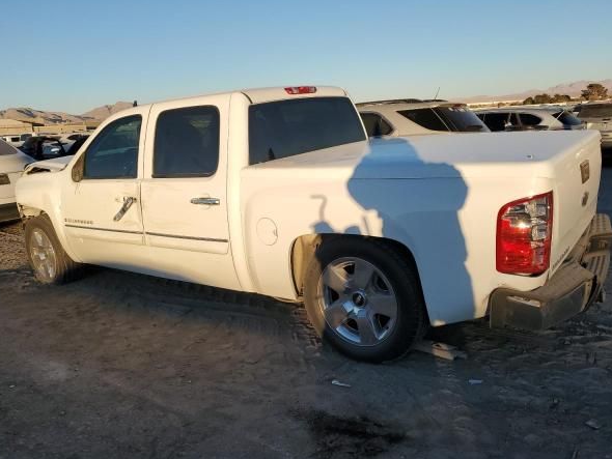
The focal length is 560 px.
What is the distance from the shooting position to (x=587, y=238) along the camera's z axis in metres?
3.93

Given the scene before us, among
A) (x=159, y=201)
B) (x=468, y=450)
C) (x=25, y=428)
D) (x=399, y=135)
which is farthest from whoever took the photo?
(x=399, y=135)

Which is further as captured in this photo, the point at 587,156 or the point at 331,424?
the point at 587,156

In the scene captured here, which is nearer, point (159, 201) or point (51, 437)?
point (51, 437)

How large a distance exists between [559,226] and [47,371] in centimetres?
352

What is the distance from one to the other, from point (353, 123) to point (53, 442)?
3.56 meters

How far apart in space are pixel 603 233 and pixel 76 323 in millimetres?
4318

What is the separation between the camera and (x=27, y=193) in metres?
5.94

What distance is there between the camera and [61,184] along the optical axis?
5.42 meters

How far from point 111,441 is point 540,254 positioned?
2528 mm

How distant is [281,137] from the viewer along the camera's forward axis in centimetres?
435

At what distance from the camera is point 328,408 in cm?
321

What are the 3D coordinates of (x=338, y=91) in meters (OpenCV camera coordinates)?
(0.31, -1.31, 5.29)

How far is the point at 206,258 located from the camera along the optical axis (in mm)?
4226

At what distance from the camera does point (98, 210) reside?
5.03 metres

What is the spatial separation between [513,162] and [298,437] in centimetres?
186

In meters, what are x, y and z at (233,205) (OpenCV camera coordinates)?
(-0.50, -0.17, 3.90)

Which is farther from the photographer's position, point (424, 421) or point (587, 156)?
point (587, 156)

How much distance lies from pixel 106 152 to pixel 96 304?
1446 millimetres

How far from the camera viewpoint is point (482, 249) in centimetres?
301

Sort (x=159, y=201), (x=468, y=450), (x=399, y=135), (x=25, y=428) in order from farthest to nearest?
(x=399, y=135) → (x=159, y=201) → (x=25, y=428) → (x=468, y=450)

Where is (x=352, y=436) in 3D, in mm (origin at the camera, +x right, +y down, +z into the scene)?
(244, 1098, 2928)

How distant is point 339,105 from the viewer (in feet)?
17.0
